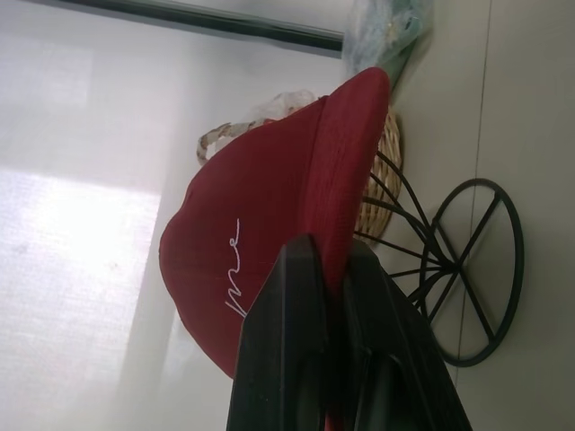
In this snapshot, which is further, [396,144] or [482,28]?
[396,144]

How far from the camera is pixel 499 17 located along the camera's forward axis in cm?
28.9

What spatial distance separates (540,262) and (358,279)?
7.11 inches

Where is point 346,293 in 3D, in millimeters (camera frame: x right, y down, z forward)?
(11, 14, 67)

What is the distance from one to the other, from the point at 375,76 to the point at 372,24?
1.544 feet

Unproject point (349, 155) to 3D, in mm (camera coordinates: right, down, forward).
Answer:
(14, -14, 80)

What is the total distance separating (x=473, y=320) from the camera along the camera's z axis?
0.802ft

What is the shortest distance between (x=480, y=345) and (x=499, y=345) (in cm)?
1.7

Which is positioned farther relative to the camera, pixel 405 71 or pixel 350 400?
pixel 405 71

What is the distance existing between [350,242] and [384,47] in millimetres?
444

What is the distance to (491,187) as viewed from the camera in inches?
9.72

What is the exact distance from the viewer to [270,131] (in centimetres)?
16.1

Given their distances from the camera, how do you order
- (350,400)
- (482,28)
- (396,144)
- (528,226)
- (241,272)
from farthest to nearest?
(396,144)
(482,28)
(528,226)
(241,272)
(350,400)

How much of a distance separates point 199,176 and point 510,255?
0.649ft

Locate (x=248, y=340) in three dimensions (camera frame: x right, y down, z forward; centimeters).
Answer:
(-0.7, 2.2, 6.4)

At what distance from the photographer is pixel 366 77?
0.096 meters

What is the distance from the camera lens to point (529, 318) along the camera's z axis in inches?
7.73

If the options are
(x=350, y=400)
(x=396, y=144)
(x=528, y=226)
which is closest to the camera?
(x=350, y=400)

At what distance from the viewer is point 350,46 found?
0.583 m

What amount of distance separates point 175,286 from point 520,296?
197 millimetres

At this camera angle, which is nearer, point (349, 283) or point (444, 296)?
point (349, 283)

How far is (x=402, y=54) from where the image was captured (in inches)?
17.72

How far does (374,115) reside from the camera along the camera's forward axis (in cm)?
8.3
